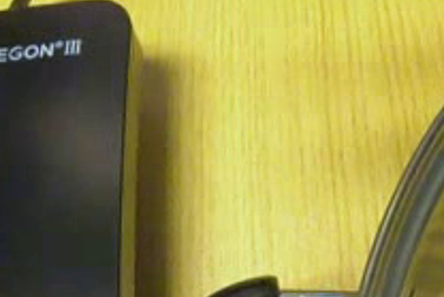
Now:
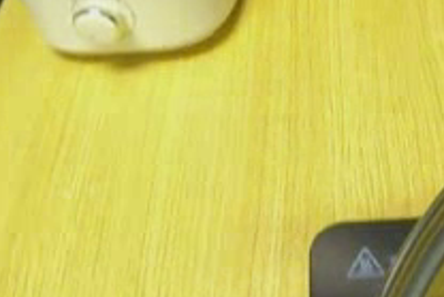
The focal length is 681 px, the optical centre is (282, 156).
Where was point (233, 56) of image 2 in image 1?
out of view
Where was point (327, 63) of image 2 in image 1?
out of view
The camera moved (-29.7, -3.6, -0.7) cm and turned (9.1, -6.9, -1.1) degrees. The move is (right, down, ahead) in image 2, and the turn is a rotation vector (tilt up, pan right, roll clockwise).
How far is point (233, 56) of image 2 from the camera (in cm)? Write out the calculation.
Same point in image 1: out of view, so can't triangulate
Depth ≈ 38.3 cm
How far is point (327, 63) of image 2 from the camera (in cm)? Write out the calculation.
Same point in image 1: out of view, so can't triangulate
Depth ≈ 37.0 cm
